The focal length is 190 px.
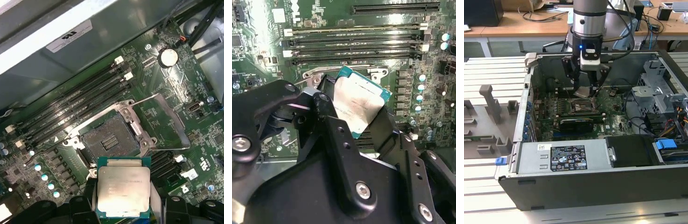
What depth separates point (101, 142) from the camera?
9.09 inches

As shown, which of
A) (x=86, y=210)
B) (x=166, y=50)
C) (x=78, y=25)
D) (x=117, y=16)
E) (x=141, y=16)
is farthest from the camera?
(x=166, y=50)

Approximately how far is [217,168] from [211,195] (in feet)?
0.125

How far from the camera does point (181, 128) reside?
0.232 metres

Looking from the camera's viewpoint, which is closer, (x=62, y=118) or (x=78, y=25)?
(x=78, y=25)

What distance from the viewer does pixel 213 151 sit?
23.8cm

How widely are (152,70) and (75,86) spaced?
96 millimetres

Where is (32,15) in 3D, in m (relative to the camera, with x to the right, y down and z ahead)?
(-0.031, -0.038, 0.073)

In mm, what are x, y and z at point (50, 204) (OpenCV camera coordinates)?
(-36, 53, 106)

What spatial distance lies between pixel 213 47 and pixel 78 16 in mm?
225

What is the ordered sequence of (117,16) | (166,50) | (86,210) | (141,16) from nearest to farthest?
1. (86,210)
2. (117,16)
3. (141,16)
4. (166,50)

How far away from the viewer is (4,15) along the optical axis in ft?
0.236

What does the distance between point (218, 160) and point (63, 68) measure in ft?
0.712

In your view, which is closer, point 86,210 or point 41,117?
point 86,210

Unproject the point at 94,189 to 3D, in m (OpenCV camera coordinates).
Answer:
(-0.013, 0.058, 0.137)

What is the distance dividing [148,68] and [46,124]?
0.142 meters

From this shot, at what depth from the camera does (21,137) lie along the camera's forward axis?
218mm

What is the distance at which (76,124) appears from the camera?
22.9cm

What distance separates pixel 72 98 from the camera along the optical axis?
225mm

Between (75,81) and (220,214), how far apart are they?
18.7 centimetres

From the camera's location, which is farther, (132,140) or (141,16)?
(132,140)

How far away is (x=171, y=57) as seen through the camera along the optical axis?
219mm

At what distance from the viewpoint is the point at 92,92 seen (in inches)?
8.86
